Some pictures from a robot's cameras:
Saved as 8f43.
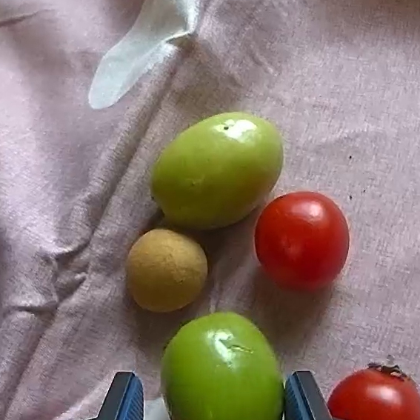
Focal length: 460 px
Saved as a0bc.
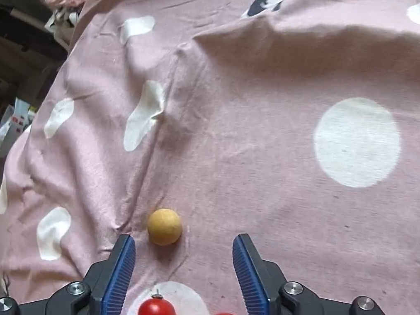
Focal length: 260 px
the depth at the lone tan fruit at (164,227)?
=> 18.1 cm
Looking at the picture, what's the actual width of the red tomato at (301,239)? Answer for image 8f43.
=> 2.8 cm
